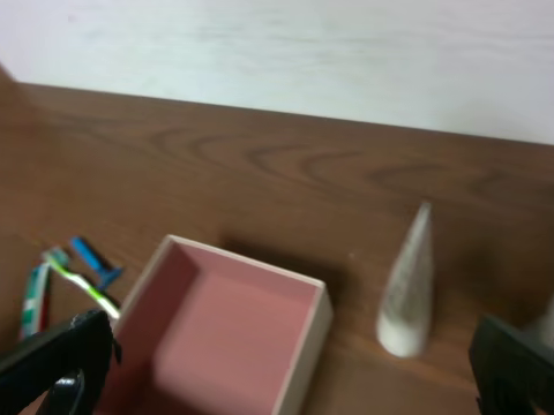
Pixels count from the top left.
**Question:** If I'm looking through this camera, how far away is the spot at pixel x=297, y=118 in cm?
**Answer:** 63.2

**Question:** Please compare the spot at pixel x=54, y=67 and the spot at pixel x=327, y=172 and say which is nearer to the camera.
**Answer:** spot at pixel x=327, y=172

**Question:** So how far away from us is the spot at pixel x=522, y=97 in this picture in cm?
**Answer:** 45.3

